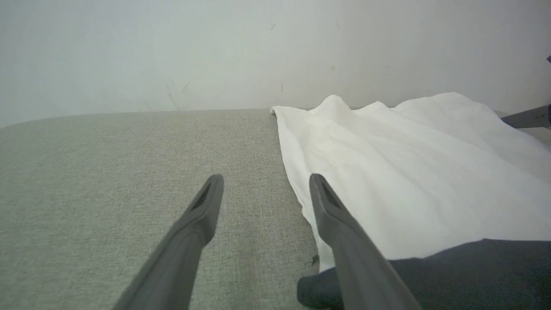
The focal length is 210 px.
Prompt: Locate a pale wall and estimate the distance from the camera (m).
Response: 172,52, 0.448 metres

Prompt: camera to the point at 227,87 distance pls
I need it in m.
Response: 0.512 metres

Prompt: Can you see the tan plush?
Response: no

